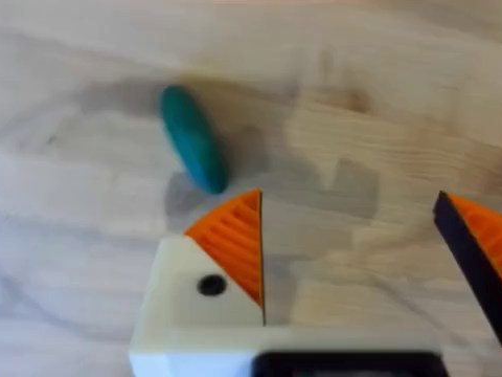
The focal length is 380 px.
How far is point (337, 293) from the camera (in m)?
0.358
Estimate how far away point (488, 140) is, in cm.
36.4
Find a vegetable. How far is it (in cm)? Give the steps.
Location: (190, 138)
Edges: (167, 86), (220, 191)
Size in pixels = sqrt((220 - 167)^2 + (191 - 86)^2) = 118 px
True size ≈ 8.8 cm
Depth = focal length * true size / size in pixels = 380 * 8.8 / 118 = 28.3 cm
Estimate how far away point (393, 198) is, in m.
0.354
